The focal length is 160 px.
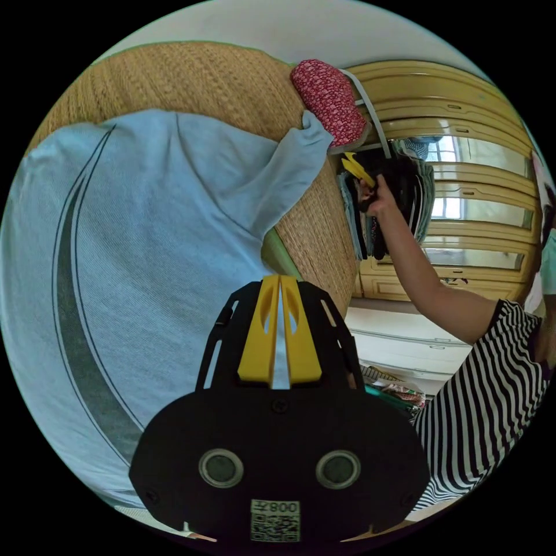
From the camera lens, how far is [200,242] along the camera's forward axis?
167 millimetres

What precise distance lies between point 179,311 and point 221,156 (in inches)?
8.04

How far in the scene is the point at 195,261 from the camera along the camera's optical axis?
0.165 m

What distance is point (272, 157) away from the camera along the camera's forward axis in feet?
0.752

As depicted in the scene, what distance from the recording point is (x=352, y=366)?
2.56 inches

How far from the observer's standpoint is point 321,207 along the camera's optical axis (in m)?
0.404

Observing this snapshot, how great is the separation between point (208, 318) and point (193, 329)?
0.022 m

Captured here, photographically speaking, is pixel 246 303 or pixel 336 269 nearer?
pixel 246 303

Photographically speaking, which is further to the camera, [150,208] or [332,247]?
[332,247]

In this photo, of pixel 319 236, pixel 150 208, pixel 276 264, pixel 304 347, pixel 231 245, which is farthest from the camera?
pixel 319 236

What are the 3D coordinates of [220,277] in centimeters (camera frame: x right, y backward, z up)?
(-7.3, -19.0, 0.8)

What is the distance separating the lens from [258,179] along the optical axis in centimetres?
21.4

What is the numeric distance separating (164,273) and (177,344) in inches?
3.12

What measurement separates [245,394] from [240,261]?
0.560ft

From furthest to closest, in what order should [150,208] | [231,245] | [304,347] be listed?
1. [231,245]
2. [150,208]
3. [304,347]

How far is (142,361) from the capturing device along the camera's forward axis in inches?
4.78

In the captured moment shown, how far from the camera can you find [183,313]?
0.517 ft

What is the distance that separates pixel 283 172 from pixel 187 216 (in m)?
0.195

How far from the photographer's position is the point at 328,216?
436 millimetres

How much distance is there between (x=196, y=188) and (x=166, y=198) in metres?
0.037

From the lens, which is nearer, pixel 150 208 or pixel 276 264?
pixel 150 208

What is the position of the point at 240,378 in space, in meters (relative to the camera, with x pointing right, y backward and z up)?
(-0.017, -0.061, -0.040)

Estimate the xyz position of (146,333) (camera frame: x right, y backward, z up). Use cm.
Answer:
(-13.5, -12.7, -5.1)
